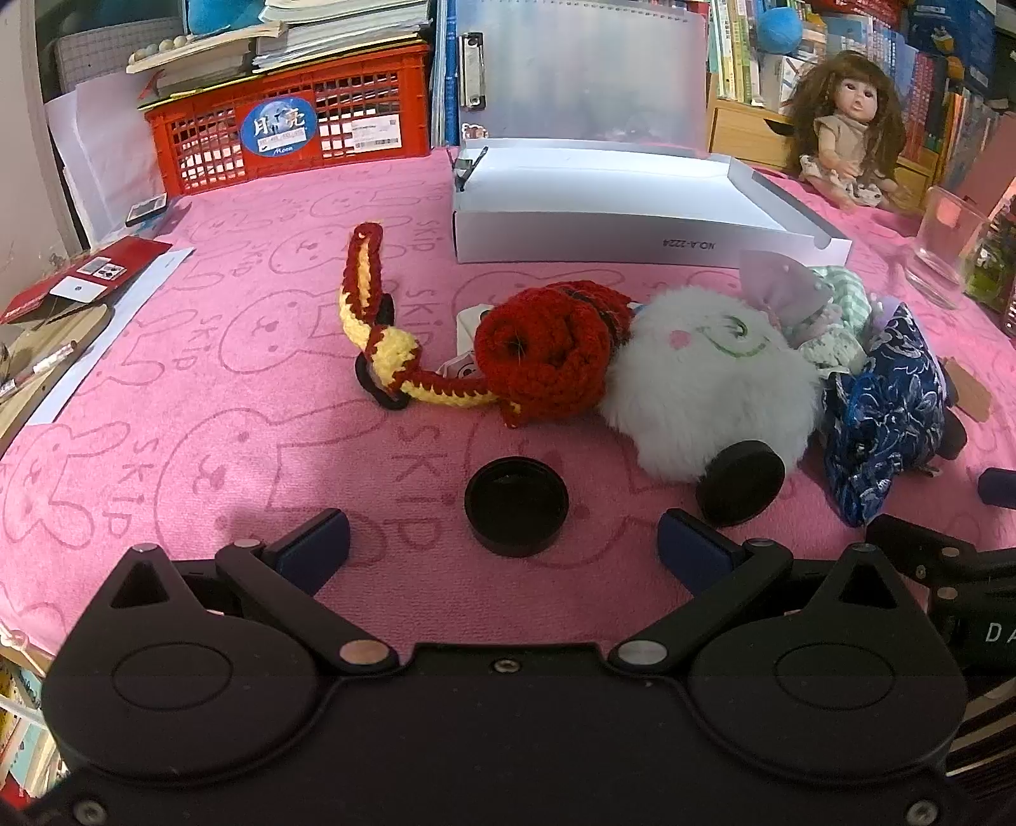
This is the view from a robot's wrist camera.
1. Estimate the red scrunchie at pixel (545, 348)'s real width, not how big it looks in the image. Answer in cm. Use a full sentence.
The real-world width of the red scrunchie at pixel (545, 348) is close to 5.2 cm.
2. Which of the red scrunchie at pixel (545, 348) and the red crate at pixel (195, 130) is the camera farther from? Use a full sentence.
Out of the red scrunchie at pixel (545, 348) and the red crate at pixel (195, 130), the one further from the camera is the red crate.
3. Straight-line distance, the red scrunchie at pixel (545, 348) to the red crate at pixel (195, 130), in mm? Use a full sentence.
The distance from the red scrunchie at pixel (545, 348) to the red crate at pixel (195, 130) is 614 mm.
